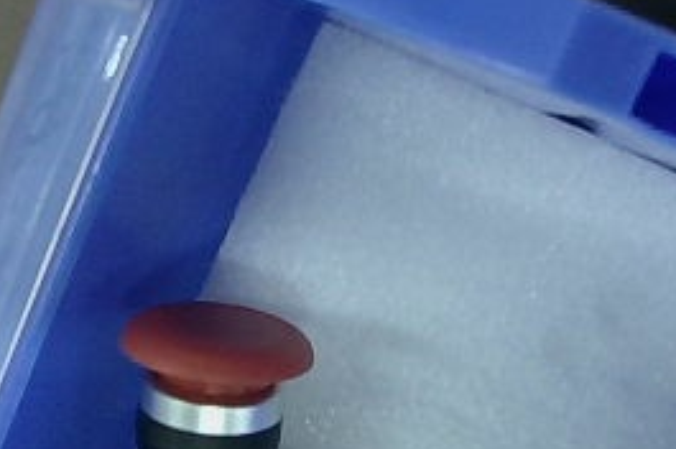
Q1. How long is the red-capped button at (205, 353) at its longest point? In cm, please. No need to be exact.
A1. 4 cm

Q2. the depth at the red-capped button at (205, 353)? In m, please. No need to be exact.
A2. 0.23 m

